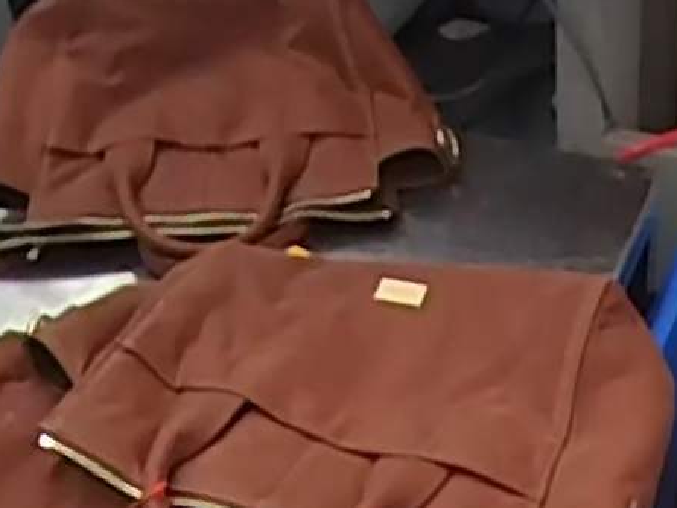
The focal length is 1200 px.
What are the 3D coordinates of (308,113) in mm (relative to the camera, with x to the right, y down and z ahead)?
(-21, -97, 829)

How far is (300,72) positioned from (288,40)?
0.095ft

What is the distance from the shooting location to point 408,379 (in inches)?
24.33

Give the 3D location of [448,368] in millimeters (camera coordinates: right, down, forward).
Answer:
(57, 60, 621)

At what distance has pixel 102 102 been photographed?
2.631ft

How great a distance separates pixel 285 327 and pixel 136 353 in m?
0.080

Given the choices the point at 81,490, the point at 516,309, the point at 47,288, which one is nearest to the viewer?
the point at 81,490

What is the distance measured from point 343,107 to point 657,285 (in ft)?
0.893

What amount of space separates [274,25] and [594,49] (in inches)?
11.99

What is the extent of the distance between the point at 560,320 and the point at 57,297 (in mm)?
319

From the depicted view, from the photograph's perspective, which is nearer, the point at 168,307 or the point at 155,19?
the point at 168,307

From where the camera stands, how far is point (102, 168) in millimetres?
786

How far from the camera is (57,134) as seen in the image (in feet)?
2.580

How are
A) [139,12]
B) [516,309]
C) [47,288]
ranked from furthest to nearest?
1. [139,12]
2. [47,288]
3. [516,309]

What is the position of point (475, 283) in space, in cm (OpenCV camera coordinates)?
(7.4, 1.6, 64.6)

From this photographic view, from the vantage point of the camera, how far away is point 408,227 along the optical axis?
76.3 centimetres

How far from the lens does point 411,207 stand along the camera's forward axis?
0.767 metres

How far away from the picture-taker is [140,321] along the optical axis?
2.012ft

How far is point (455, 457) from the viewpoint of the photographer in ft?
1.826

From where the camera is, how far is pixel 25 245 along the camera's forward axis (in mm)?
768

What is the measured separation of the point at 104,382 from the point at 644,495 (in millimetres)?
258

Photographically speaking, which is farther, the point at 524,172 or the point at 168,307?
the point at 524,172

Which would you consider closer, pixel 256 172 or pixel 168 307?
pixel 168 307
